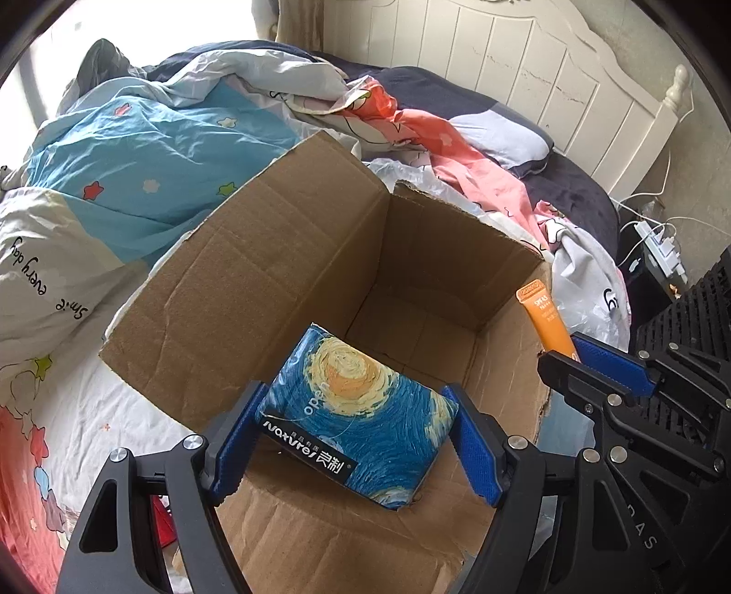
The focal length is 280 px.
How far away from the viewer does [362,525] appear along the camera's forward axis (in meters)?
0.13

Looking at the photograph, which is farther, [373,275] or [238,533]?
[373,275]

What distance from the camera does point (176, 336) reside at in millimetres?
129

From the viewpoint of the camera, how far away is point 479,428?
0.268ft

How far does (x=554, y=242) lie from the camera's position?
331 mm

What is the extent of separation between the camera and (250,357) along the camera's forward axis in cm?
15.0

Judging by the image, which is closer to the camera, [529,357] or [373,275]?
[529,357]

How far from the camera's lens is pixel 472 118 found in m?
0.59

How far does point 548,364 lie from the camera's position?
0.365 feet

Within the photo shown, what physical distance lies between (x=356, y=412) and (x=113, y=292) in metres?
0.48

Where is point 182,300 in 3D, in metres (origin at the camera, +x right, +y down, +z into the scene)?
(-0.094, -0.007, 0.133)

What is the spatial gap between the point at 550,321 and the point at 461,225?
0.476 feet

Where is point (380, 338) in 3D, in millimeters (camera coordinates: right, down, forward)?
(30, 30, 329)

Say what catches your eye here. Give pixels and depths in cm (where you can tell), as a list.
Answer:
- black crate (699, 311)
- blue starry-night tissue pack (361, 411): 9.0 cm
- power strip (663, 242)
- rumpled quilt (137, 151): 26.0 cm
- tube (546, 320): 11.6 cm
- open cardboard box (283, 256): 17.0 cm

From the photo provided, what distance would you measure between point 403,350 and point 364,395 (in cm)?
23.8

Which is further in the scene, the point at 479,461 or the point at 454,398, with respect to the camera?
the point at 454,398

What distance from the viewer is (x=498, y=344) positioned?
26.4 cm

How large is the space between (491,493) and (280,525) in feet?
0.35
